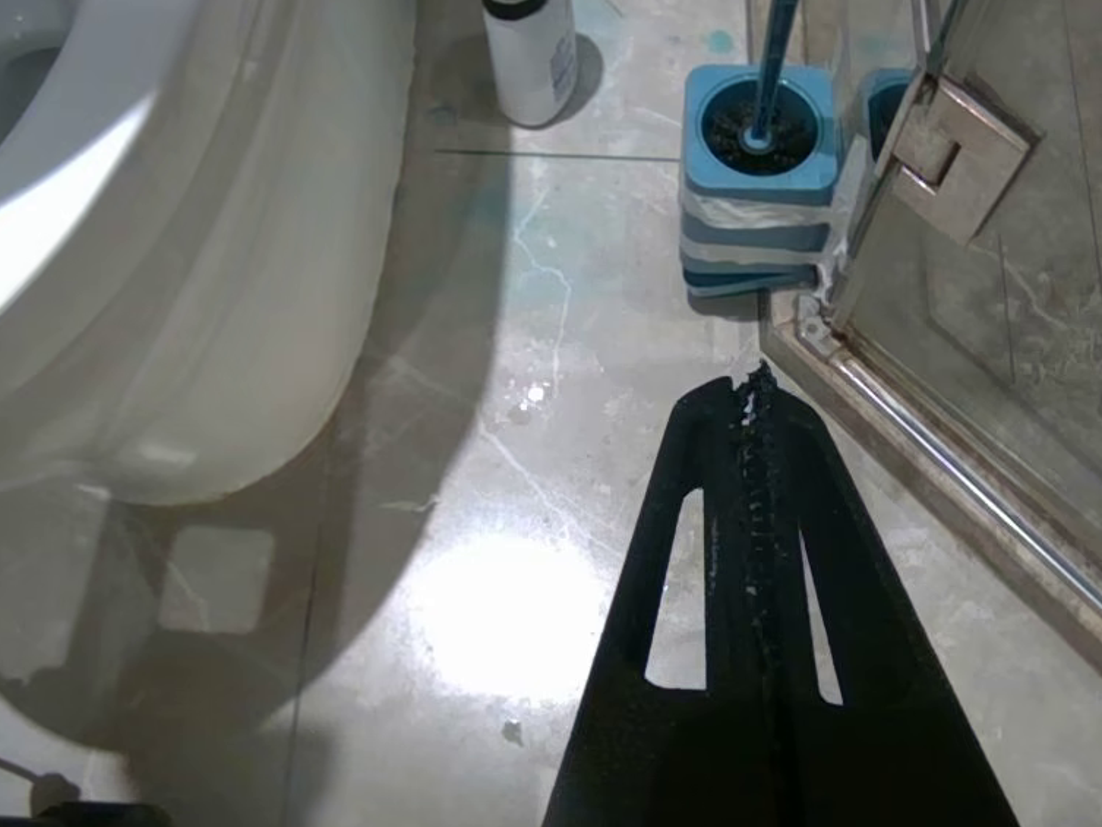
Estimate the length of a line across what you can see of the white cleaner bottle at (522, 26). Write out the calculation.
Actual size ≈ 6.9 cm
Opposite edges: (486, 30), (573, 22)
Size in the image = sqrt((573 - 486)^2 + (30 - 22)^2) = 87 px
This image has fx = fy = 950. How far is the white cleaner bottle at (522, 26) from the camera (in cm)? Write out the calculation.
Distance from the camera = focal length * actual size / size in the image = 950 * 6.9 / 87 = 75.3 cm
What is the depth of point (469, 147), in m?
0.802
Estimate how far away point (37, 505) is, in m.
0.686
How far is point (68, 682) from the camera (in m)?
0.652
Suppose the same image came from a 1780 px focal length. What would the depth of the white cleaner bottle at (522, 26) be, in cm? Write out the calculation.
Distance from the camera = focal length * actual size / size in the image = 1780 * 6.9 / 87 = 141.2 cm
